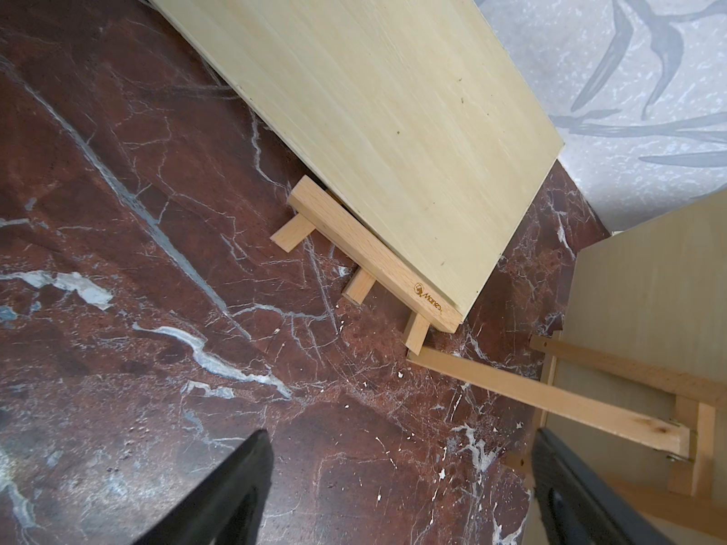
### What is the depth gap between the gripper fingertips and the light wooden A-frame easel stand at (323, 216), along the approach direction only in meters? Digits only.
0.182

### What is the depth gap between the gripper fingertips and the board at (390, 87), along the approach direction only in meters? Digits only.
0.288

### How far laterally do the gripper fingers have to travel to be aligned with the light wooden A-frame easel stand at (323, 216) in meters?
left: 0.064

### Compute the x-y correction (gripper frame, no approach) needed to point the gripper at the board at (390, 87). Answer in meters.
left: 0.011 / up: 0.103

